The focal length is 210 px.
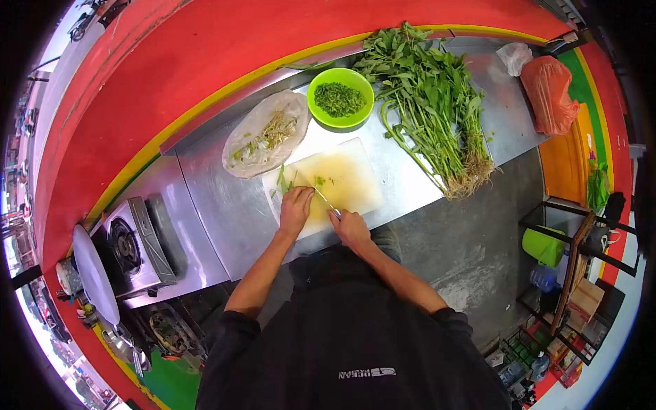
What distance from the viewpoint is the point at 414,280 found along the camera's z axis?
1.302 ft

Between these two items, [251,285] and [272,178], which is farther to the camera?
[272,178]

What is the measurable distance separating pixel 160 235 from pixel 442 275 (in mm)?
1859

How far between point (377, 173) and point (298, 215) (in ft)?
0.816

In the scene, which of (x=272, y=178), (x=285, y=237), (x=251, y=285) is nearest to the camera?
(x=251, y=285)

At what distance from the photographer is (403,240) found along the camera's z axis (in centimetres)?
143.1

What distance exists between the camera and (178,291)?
0.618 meters

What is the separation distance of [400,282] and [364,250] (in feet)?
0.380

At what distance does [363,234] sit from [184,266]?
0.635 m

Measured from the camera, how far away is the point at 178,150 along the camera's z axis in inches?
22.44

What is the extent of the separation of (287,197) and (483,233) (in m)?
1.726

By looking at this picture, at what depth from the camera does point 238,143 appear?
1.748 feet

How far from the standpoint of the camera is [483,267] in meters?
1.518

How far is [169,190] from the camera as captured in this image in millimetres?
596

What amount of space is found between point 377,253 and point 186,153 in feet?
2.133

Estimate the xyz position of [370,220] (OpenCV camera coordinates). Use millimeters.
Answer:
(122, 44, 611)

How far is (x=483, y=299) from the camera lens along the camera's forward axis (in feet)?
5.199

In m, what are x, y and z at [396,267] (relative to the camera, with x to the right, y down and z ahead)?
(0.146, 0.134, 0.425)

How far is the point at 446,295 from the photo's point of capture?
5.164 feet

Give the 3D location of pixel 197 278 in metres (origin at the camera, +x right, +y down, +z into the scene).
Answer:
(-0.459, 0.258, 0.612)

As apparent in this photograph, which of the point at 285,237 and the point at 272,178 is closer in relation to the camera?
the point at 285,237

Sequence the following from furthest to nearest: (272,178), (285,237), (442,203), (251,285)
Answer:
(442,203)
(272,178)
(285,237)
(251,285)
